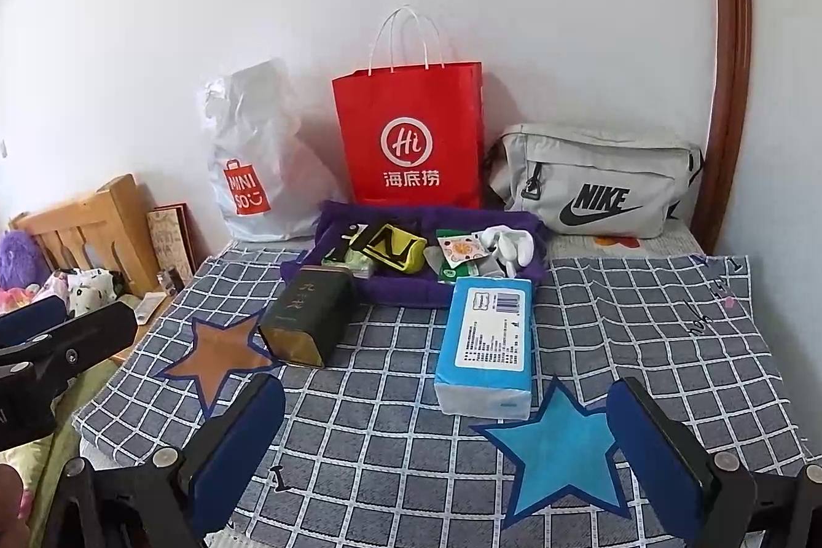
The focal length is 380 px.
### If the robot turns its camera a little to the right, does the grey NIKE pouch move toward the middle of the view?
Yes.

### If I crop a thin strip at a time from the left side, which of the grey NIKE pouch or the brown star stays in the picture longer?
The grey NIKE pouch.

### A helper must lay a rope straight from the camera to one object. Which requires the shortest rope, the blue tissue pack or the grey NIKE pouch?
The blue tissue pack.

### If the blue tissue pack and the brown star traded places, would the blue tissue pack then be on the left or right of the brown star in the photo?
Left.

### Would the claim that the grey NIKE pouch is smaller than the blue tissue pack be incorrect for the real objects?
Yes.

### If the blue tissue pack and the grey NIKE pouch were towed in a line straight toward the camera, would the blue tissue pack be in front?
Yes.

